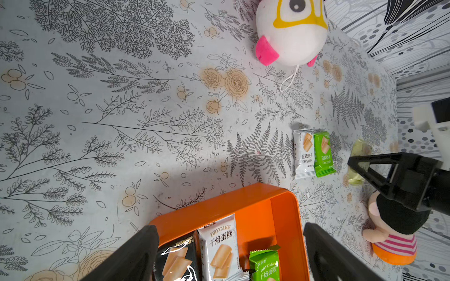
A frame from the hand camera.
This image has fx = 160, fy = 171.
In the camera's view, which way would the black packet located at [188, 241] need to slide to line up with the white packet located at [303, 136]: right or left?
right

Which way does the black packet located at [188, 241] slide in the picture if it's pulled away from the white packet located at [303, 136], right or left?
left

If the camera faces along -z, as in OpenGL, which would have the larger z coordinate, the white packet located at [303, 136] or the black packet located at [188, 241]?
the black packet

